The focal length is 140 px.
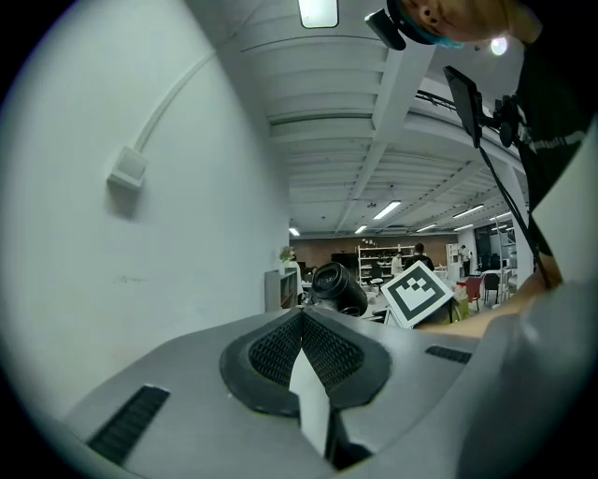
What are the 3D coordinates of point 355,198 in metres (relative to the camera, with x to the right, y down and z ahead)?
(1.202, -0.881, 2.979)

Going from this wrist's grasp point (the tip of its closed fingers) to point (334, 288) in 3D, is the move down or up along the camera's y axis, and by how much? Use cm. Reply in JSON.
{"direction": "down", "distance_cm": 2.7}

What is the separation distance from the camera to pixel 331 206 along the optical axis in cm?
391.1

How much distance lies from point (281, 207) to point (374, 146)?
147.8cm

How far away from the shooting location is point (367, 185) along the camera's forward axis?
110.53 inches

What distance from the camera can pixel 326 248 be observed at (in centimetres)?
543.0

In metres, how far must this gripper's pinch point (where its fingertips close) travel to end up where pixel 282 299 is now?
1.28

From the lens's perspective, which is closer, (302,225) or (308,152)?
(308,152)

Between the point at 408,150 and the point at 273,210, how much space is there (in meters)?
2.22

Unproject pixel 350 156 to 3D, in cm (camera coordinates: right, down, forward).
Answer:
(75.7, -125.9, 193.5)

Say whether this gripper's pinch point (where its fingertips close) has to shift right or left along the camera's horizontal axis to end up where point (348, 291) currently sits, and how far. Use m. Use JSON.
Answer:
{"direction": "right", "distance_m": 0.068}

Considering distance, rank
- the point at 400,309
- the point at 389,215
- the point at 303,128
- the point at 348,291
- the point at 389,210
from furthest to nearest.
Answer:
the point at 389,215
the point at 389,210
the point at 303,128
the point at 348,291
the point at 400,309

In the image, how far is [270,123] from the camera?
1306 mm

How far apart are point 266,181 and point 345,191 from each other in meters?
2.29

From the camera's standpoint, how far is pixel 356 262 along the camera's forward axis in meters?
5.23

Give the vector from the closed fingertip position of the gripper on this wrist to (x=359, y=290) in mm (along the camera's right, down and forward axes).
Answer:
(98, 44, 131)

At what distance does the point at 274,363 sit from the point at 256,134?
138.4 cm

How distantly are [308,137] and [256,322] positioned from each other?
1689 mm

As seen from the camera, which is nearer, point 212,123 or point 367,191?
point 212,123

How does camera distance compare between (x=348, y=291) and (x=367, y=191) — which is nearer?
(x=348, y=291)

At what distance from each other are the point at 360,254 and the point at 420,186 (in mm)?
3209

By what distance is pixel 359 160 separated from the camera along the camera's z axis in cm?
200.1

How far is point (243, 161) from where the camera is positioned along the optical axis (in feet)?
2.71

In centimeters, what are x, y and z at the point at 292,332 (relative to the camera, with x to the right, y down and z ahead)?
(-0.7, 6.9, 9.2)

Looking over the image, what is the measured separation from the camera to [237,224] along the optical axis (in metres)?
0.78

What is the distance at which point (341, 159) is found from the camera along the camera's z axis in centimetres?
200.6

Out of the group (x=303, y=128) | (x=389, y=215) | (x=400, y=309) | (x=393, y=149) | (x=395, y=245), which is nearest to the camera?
(x=400, y=309)
